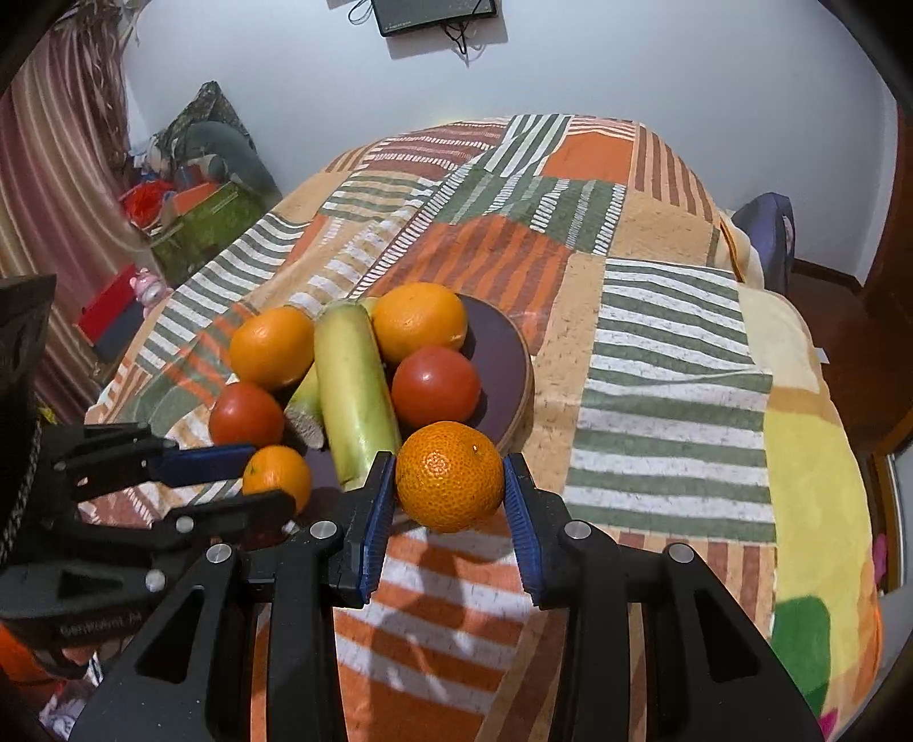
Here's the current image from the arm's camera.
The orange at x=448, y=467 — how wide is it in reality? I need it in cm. About 3.4cm.
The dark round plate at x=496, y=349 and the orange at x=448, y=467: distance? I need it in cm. About 12.6cm apart.
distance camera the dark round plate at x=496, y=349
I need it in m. It's roughly 0.216m from the lens.
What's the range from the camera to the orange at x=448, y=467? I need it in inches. That's 4.0in.
